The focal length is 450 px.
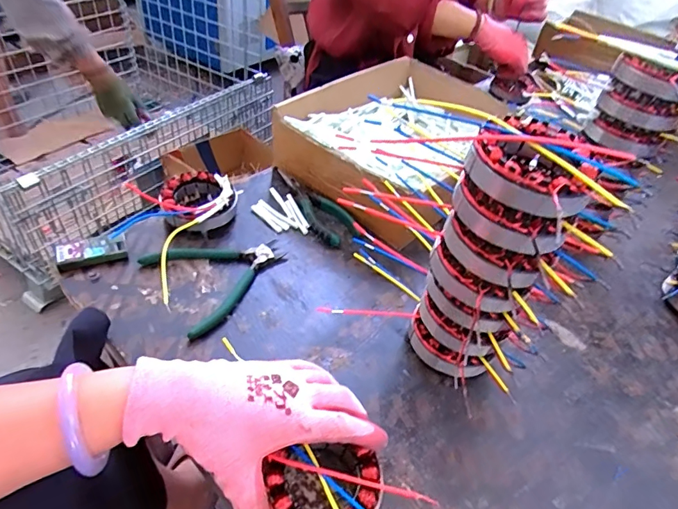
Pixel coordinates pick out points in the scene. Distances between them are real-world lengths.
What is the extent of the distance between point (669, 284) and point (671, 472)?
0.816 ft

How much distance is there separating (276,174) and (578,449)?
46.3cm

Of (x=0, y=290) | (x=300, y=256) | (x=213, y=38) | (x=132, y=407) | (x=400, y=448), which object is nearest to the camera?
(x=132, y=407)

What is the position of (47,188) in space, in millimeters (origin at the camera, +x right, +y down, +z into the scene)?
(-594, -134, 918)

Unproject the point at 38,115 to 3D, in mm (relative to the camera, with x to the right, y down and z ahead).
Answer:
(-982, -456, 1477)

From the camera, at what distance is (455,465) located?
0.37 m

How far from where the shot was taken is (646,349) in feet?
1.62

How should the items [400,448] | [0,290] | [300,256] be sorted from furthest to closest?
[0,290]
[300,256]
[400,448]

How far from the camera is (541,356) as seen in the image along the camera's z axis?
18.26 inches

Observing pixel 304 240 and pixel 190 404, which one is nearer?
pixel 190 404

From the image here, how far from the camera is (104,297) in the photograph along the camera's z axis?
0.45m

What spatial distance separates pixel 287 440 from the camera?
30.3cm

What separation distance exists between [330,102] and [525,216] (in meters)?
0.41

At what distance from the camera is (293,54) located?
3.758ft

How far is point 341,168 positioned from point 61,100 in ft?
4.45

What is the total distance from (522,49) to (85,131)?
1.28 m

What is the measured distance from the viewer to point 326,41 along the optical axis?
1.02 metres

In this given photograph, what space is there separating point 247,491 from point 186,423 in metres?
0.07

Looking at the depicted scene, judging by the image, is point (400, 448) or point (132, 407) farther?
point (400, 448)

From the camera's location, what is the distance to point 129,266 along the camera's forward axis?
47.7 cm

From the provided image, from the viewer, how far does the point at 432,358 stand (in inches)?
16.74

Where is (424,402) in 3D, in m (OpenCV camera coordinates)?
(0.078, 0.135, 0.411)

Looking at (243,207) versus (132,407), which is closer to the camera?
(132,407)
